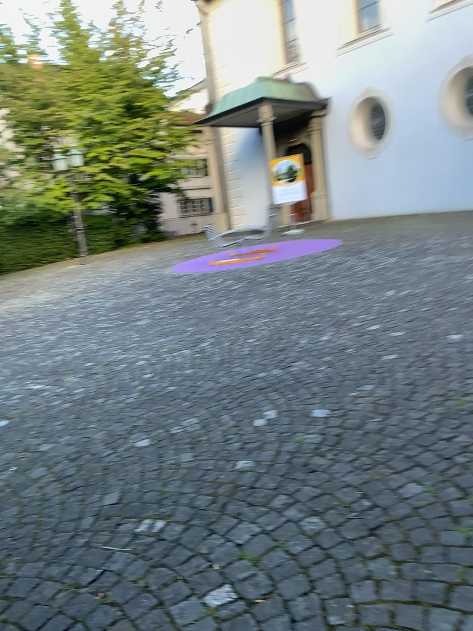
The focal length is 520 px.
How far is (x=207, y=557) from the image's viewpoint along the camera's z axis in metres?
1.97

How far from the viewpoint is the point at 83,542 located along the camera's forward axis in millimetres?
2217

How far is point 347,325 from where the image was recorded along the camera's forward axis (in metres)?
4.74

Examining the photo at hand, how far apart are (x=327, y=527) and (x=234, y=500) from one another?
48 cm

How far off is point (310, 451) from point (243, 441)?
0.41 meters

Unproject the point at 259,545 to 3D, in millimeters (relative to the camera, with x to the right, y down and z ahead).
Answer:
(88, 892, 1978)

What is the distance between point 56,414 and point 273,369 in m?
1.63

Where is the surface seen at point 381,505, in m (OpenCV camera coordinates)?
(0.58, 0.78, 2.07)

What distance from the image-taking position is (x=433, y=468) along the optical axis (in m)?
2.25

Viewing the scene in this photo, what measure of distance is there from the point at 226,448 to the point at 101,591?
1064 mm

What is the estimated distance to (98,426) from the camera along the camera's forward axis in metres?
3.45

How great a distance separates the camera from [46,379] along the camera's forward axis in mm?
4719

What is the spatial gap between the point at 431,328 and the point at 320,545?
108 inches

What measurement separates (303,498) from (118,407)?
1880 mm

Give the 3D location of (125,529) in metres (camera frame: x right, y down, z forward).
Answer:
(-0.47, 0.95, 2.24)

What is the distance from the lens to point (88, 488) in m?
2.67

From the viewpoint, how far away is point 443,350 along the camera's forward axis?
12.1 feet

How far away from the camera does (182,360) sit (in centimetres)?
454

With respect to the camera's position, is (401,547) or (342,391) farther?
(342,391)
